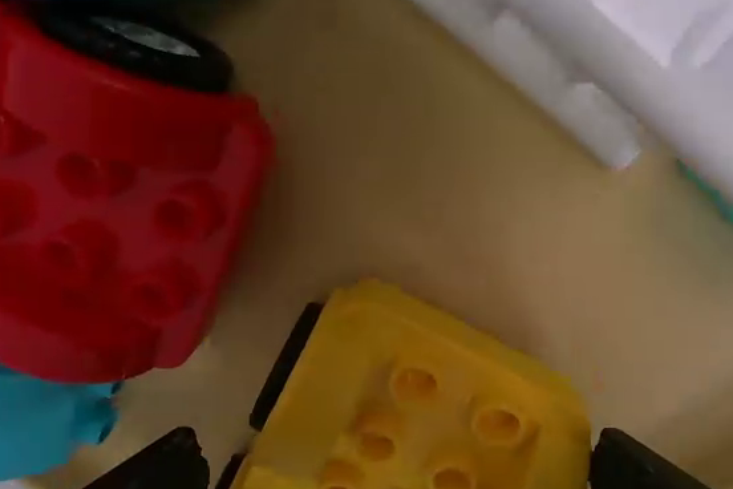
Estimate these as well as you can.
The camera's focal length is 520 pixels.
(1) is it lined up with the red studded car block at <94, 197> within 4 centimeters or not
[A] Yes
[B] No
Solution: [B]
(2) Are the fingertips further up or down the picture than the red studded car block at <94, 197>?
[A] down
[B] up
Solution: [A]
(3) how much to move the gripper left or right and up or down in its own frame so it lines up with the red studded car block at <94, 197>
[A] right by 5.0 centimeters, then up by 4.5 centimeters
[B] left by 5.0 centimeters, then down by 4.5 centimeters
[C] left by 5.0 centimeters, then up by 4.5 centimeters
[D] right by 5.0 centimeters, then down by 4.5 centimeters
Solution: [C]
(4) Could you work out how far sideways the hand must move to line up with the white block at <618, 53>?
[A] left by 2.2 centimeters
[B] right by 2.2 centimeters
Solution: [B]
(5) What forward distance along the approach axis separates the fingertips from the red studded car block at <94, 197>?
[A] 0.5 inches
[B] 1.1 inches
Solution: [A]
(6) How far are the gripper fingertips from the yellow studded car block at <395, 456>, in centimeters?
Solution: 0.3 centimeters
